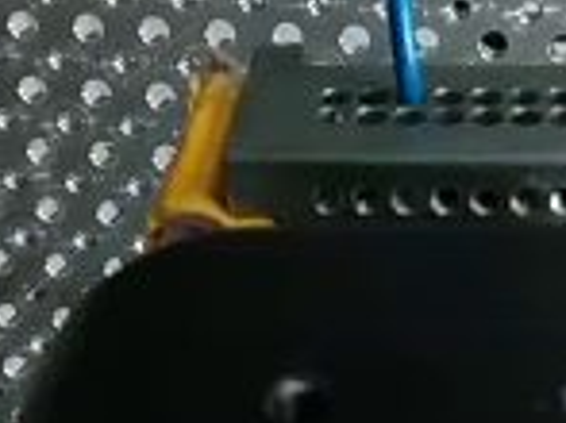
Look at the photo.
Camera distance of the point at column 564, row 117? Round it. Tell me briefly.
It's about 12 cm away.
Is the camera closer to the point at column 479, row 321 than to the point at column 294, row 213? Write 1 for yes and 0 for no.
1
is the point at column 132, row 240 further away than 80 cm from cam
Write 1 for yes and 0 for no.
0
What's the depth of the point at column 514, row 405 in this frame? Round it. Tell me briefly.
That's 7 cm.
Am I right that the point at column 105, row 336 is closer to the camera than the point at column 333, row 55, or not? Write 1 for yes and 0 for no.
1
